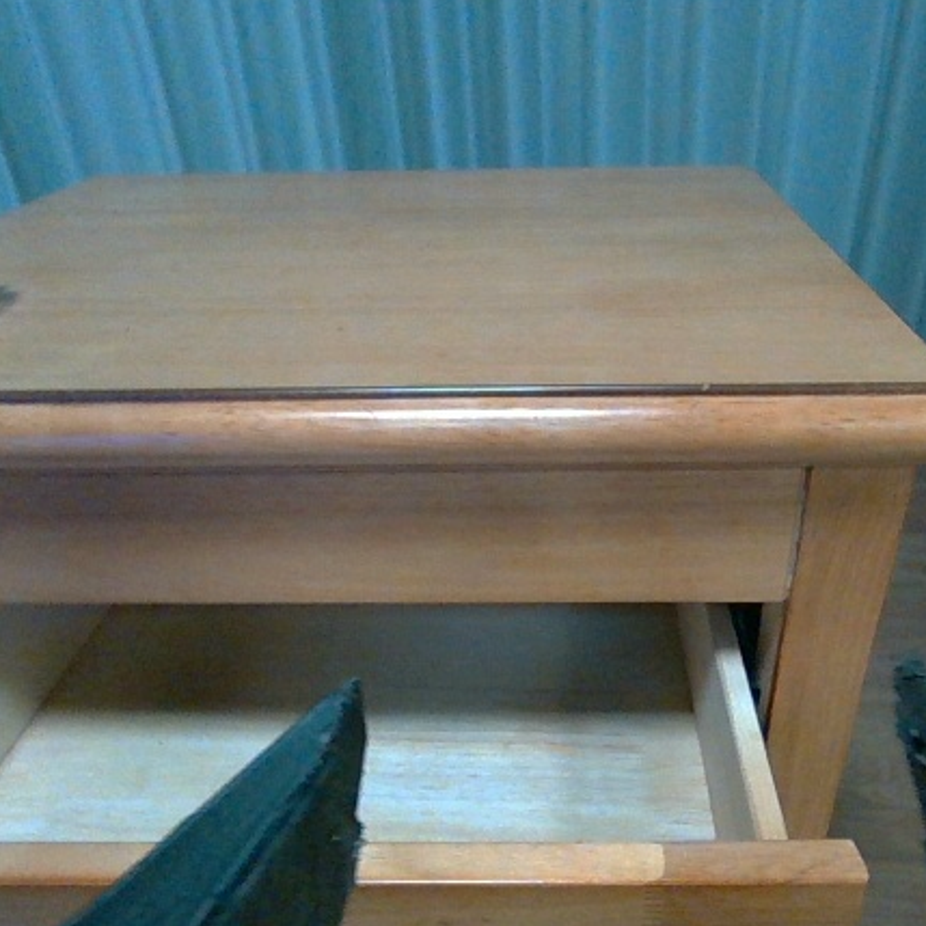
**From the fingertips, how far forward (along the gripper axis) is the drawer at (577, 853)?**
I'd say 8 cm.

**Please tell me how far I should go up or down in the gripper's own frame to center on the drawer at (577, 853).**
Shift 13 cm down.

